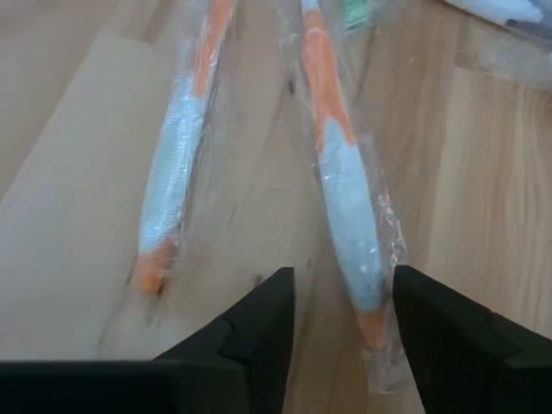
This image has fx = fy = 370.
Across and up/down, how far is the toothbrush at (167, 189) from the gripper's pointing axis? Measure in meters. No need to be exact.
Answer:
0.06 m left, 0.02 m up.
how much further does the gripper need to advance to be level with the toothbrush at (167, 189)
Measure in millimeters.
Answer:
Approx. 15 mm.
